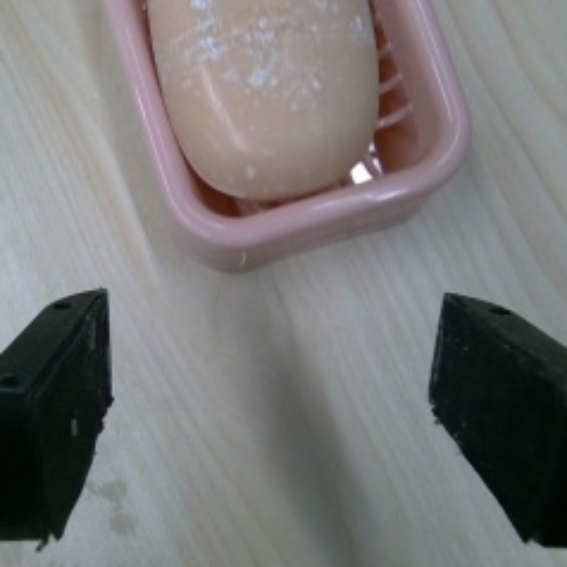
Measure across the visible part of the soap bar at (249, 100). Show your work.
Real size ≈ 5.5 cm
Opposite edges: (165, 100), (377, 100)
Size in pixels = 377 - 165 = 212 px
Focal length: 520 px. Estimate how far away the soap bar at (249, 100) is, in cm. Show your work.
Depth = focal length * real size / size in pixels = 520 * 5.5 / 212 = 13.5 cm
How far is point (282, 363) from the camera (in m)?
0.163
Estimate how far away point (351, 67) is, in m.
0.129
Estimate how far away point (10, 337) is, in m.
0.166
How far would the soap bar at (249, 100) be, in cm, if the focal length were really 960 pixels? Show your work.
Depth = focal length * real size / size in pixels = 960 * 5.5 / 212 = 24.9 cm
